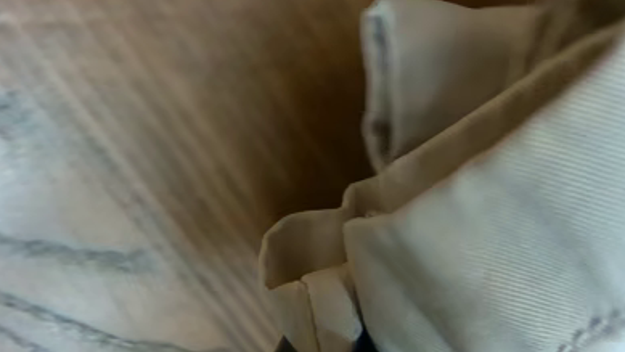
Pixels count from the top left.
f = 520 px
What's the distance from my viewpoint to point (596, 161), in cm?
~8.2 cm
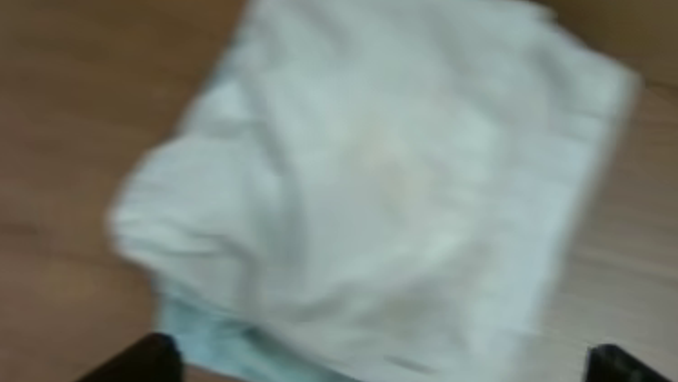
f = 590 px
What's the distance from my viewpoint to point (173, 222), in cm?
~36.4 cm
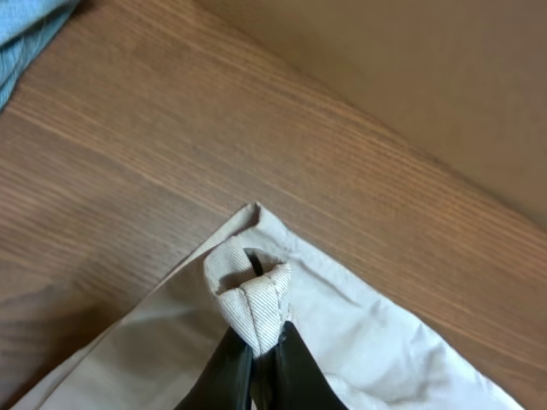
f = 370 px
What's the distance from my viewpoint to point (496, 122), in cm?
~31.9 cm
